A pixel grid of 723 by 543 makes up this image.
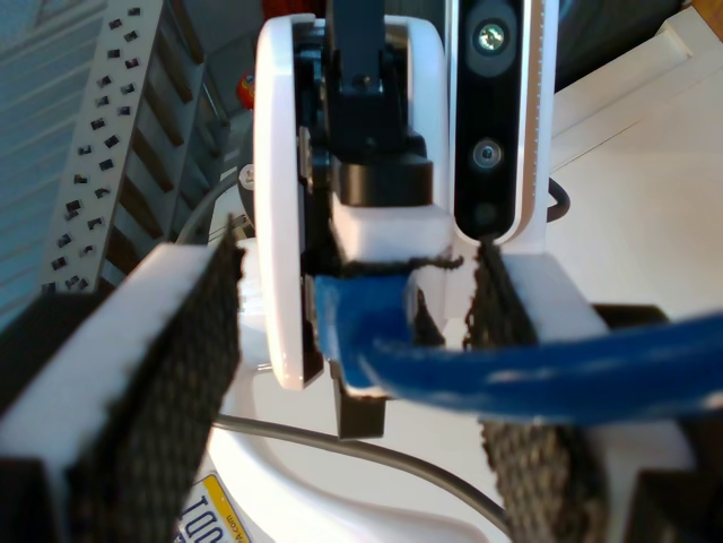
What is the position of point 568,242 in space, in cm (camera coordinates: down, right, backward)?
(-6.8, 51.4, -178.3)

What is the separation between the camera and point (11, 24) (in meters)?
3.491

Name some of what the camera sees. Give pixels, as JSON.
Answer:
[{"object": "cable", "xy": [531, 367]}]

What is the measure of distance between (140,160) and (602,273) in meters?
2.690

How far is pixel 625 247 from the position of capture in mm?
1793

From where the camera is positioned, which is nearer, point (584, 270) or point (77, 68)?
point (584, 270)

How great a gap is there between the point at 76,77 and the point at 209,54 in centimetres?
90.0

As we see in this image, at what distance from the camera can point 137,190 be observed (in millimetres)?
3682

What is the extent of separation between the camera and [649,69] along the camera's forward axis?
194.2 cm

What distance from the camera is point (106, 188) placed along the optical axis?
11.000 ft

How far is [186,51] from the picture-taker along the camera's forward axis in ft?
13.366

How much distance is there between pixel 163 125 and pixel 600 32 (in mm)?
2892

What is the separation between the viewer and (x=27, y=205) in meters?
3.475

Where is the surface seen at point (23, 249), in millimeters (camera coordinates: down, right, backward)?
(-97, -1707, -3418)

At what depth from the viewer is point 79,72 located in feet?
12.066

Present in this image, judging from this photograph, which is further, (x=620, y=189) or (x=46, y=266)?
(x=46, y=266)

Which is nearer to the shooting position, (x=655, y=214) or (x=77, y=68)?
(x=655, y=214)

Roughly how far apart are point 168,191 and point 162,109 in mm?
529
